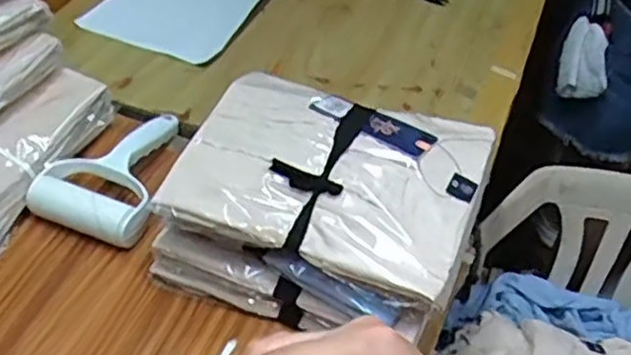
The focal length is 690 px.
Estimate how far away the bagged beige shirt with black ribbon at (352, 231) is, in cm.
61.0
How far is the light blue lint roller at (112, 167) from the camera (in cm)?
72.6
